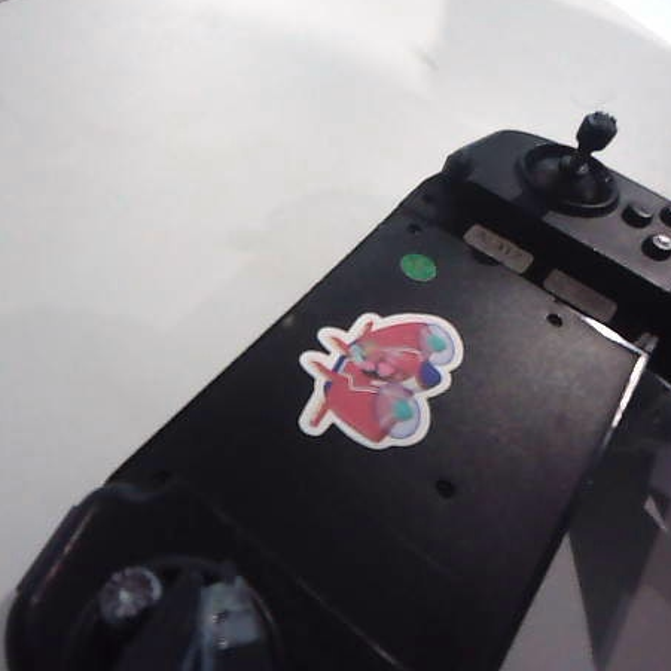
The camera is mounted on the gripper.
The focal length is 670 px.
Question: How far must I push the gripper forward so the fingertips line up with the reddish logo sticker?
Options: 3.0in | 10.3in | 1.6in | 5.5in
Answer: 3.0in

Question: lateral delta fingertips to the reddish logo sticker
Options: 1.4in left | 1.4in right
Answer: 1.4in right

